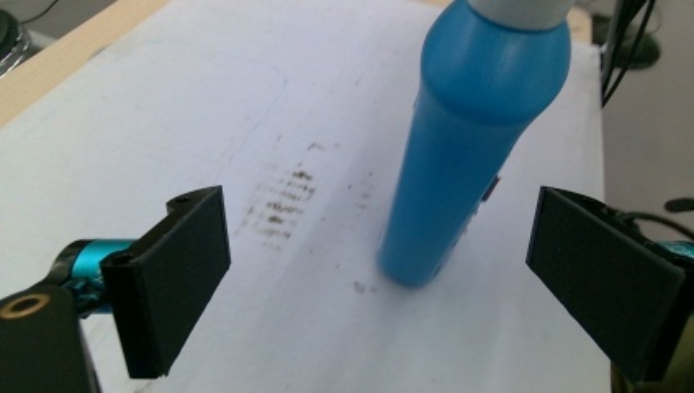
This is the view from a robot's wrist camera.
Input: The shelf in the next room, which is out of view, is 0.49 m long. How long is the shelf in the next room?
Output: 0.49 m
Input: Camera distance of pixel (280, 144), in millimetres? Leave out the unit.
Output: 307
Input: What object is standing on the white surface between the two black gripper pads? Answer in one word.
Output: Bottle
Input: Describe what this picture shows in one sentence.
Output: A blue bottle stands on a white surface with dark marks, between the two black pads of a gripper.
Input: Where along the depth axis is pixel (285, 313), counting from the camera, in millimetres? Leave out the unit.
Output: 226
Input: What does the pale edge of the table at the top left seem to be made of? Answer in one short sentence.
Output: It seems to be made of light-coloured wood.
